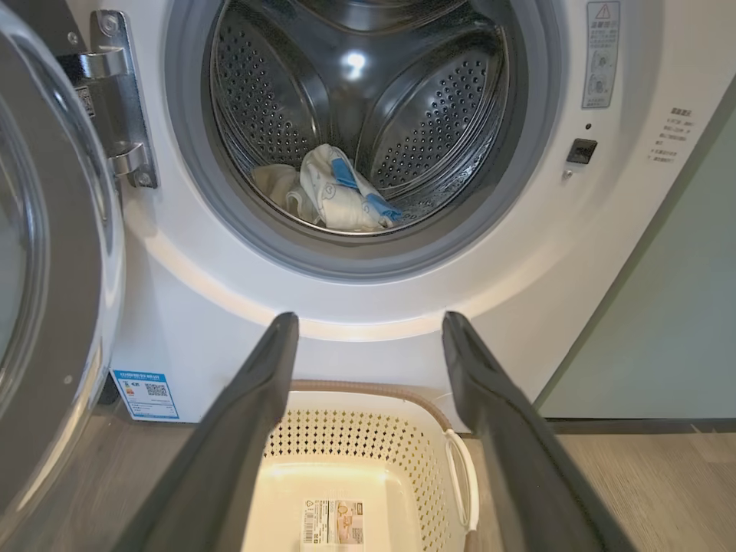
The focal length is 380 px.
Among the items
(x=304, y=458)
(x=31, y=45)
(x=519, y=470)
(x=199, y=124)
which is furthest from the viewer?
(x=304, y=458)

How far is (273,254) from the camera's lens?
0.394 metres

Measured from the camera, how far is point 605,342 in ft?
1.555

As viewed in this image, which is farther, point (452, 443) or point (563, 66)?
point (452, 443)

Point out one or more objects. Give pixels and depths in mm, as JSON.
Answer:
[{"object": "hinge", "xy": [119, 99], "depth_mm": 282}]

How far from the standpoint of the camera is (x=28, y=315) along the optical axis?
23.7 cm

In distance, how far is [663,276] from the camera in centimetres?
40.8

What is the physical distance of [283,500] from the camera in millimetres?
516

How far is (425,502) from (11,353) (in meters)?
0.468

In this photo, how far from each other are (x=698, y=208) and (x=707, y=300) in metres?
0.150

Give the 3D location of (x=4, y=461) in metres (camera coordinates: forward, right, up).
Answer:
(0.234, -0.236, -0.121)

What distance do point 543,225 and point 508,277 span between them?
6.9 centimetres

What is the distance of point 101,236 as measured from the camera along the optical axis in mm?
192

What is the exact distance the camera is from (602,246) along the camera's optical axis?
378mm

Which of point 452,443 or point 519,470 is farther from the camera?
point 452,443

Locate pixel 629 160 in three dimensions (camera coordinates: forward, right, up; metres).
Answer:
(0.321, 0.231, 0.102)

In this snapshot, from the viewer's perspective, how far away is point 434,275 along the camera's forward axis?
16.48 inches

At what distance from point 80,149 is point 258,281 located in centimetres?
25.4
